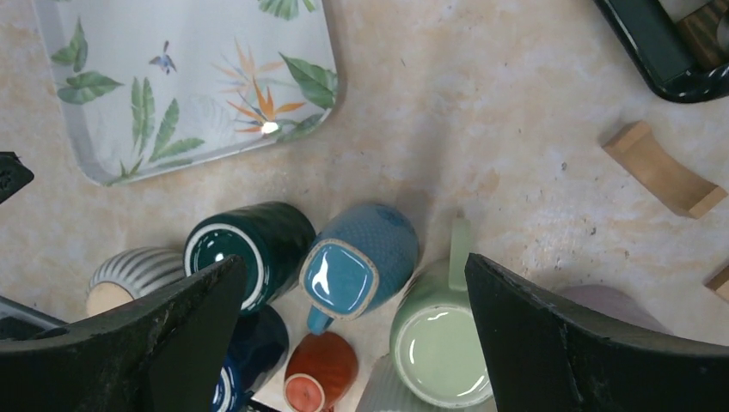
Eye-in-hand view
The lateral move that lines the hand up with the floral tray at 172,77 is 0.187 meters left.
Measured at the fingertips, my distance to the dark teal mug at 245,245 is 0.152 meters.
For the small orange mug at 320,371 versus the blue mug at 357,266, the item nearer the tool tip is the blue mug.
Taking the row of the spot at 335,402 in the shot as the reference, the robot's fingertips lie above it.
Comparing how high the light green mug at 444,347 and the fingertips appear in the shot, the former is lower.
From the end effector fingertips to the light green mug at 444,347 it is 0.130 meters.
